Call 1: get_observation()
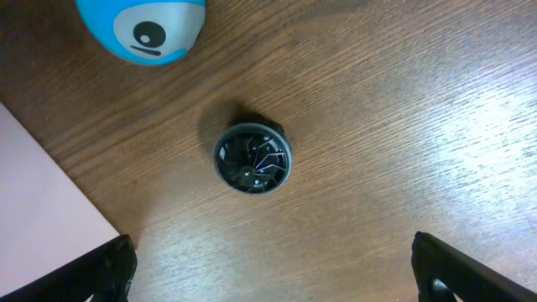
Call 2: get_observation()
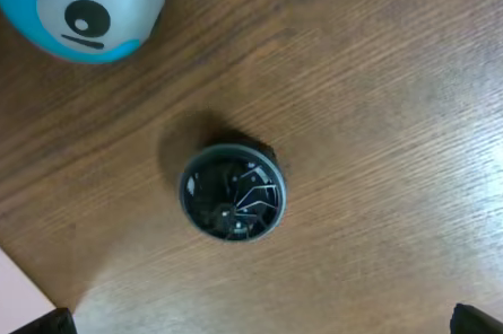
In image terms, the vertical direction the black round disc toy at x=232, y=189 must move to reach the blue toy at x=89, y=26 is up.
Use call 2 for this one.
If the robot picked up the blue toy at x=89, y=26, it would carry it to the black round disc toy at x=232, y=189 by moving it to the right in the frame.
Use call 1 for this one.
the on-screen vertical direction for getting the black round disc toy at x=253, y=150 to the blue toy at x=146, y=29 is up
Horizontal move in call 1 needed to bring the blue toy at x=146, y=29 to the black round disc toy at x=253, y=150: right.
